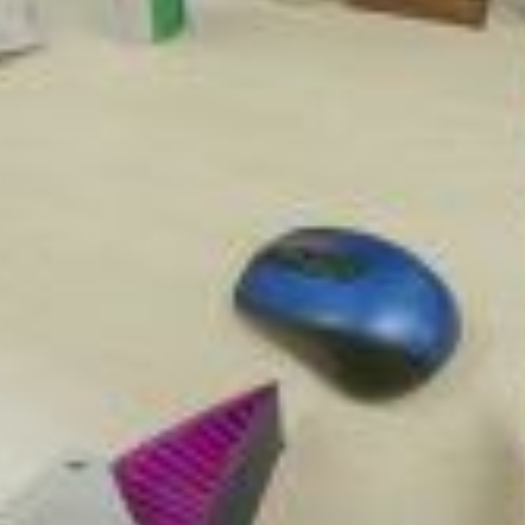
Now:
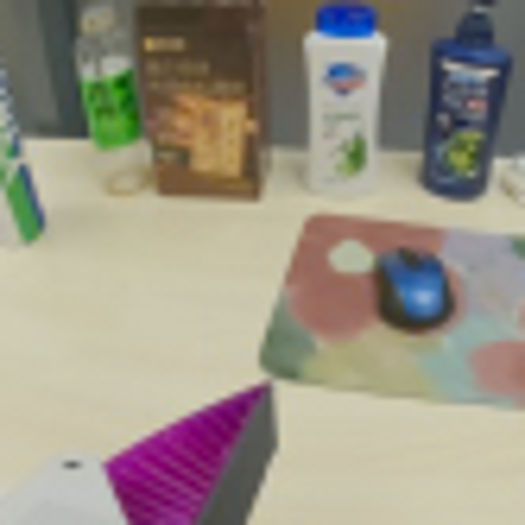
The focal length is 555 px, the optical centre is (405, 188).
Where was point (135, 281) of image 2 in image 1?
[330, 91]
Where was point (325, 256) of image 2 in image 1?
out of view
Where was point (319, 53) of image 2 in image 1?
out of view
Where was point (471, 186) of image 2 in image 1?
out of view
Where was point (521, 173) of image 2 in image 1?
out of view
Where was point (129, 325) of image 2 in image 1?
[326, 141]
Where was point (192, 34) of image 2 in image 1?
out of view
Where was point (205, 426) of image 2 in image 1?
on the gripper
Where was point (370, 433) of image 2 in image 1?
out of view
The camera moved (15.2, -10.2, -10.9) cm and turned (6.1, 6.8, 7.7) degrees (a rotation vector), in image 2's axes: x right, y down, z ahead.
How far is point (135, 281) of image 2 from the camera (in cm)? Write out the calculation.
Same point in image 1: (330, 91)
Lens distortion: too large to triangulate
Depth ≈ 46.7 cm
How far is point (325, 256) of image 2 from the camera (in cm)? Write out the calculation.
Same point in image 1: out of view, so can't triangulate
Depth ≈ 51.7 cm
